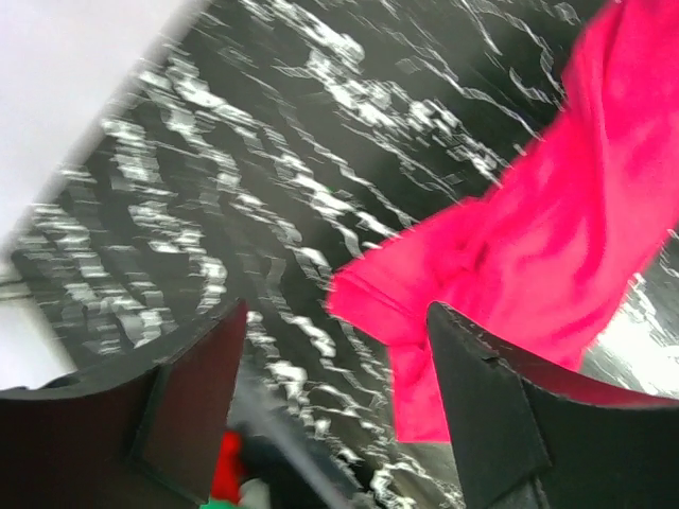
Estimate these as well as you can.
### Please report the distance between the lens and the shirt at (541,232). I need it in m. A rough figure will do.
0.34

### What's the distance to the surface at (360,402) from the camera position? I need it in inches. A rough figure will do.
16

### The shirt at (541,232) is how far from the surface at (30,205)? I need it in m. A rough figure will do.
0.63

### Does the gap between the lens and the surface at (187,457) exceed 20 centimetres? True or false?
false

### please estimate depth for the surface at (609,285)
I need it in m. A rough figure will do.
0.32

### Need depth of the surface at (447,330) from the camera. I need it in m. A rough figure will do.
0.13

